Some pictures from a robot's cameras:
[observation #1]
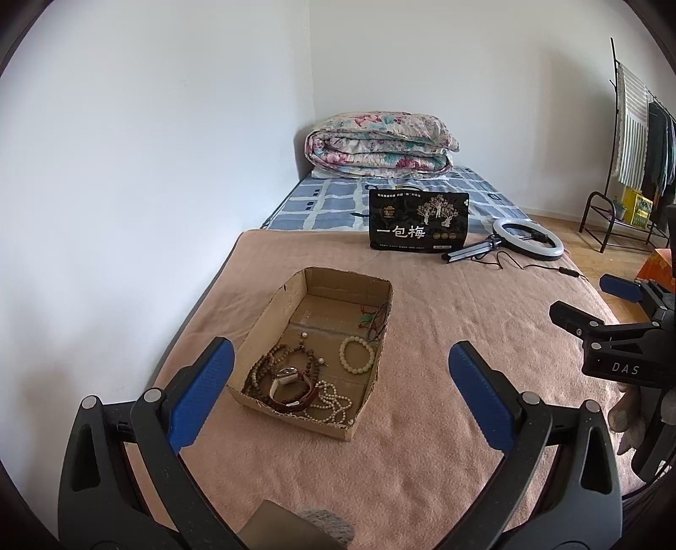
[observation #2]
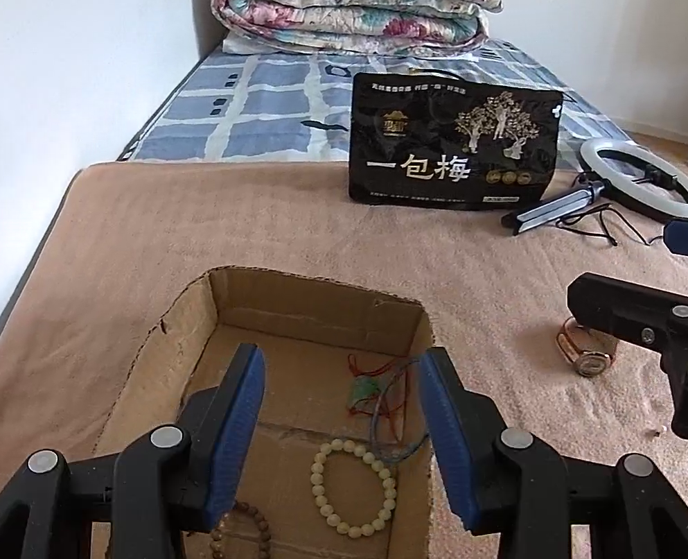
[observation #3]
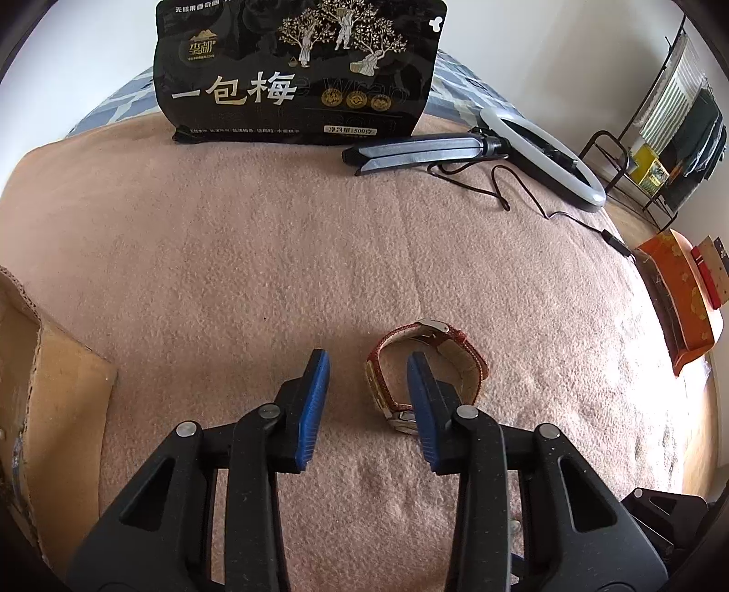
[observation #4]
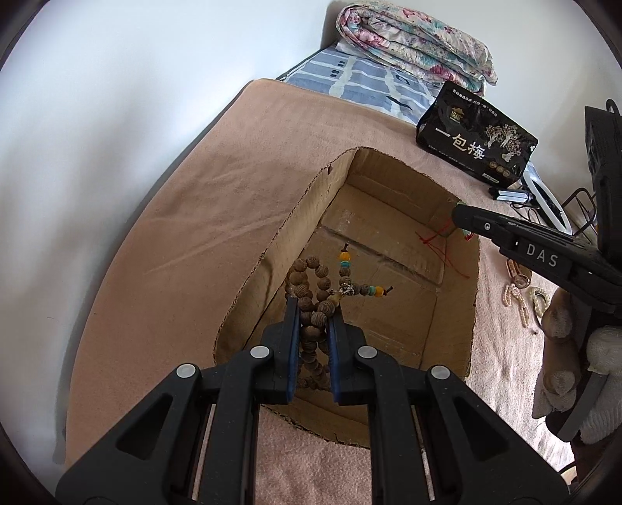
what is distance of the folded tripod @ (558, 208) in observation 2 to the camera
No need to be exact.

It's 0.47m away.

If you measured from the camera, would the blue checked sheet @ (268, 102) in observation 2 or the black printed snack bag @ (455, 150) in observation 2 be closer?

The black printed snack bag, it seems.

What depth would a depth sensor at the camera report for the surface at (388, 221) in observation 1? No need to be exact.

The surface at (388, 221) in observation 1 sits about 0.59m away.

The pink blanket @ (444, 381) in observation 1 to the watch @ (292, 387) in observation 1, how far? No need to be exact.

Close to 0.21m.

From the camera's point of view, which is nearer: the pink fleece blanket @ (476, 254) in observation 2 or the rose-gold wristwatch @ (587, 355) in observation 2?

The rose-gold wristwatch, by the look of it.

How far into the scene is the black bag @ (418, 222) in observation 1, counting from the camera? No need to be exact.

It's about 0.58m away.

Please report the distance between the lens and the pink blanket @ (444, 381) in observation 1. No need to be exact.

0.33m from the camera.

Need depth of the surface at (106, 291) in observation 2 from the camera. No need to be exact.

It's roughly 0.36m from the lens.

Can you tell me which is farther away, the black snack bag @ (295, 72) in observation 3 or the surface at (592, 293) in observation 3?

The surface at (592, 293) in observation 3 lies farther out.

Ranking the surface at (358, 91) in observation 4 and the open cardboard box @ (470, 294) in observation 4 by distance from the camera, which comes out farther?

The surface at (358, 91) in observation 4 sits farther back.

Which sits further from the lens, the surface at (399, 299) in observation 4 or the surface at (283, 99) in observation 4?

The surface at (283, 99) in observation 4 sits farther back.

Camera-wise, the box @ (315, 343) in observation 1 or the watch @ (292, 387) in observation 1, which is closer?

The nearer one is the watch.

